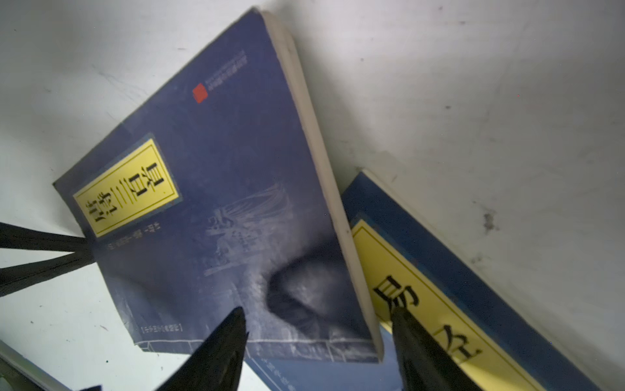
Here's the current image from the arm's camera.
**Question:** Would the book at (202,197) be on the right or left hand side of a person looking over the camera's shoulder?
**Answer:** left

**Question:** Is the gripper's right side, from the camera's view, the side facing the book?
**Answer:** no

